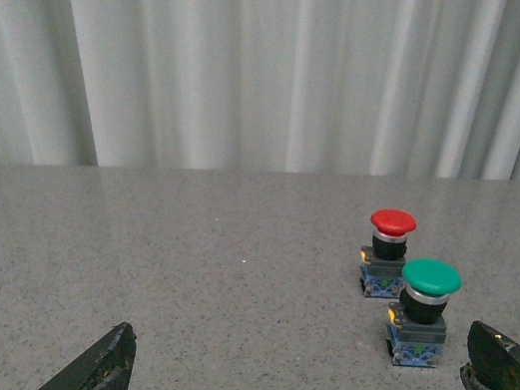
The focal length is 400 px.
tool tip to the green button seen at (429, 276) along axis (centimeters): 14.1
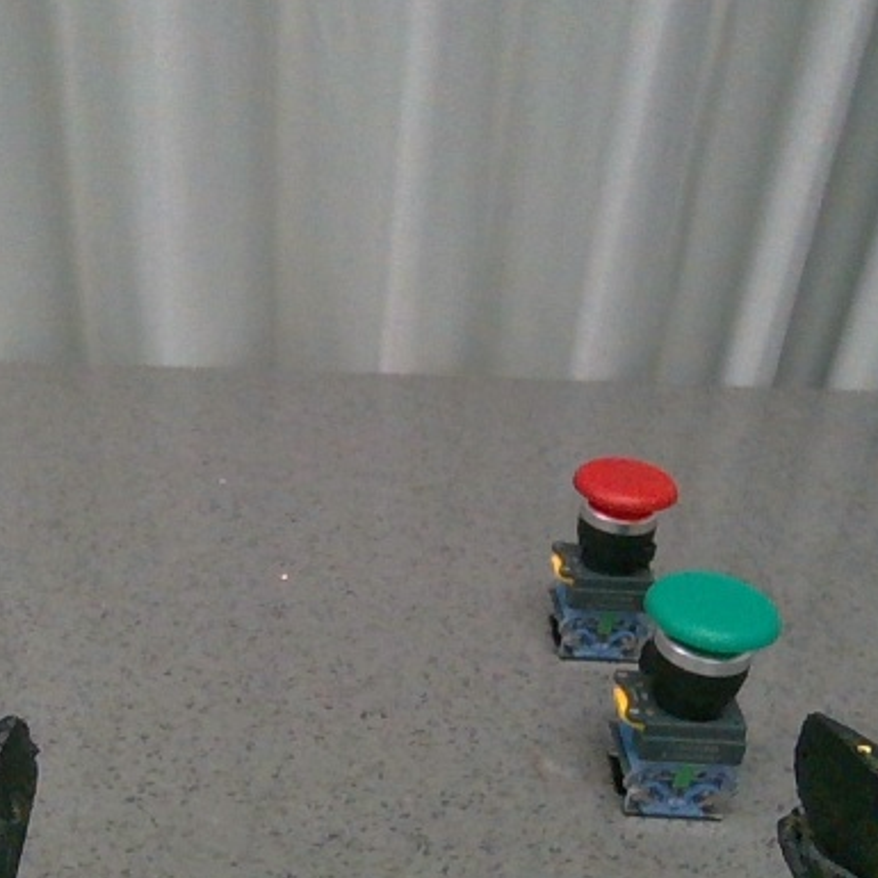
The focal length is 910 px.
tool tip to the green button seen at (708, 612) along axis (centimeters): 14.1
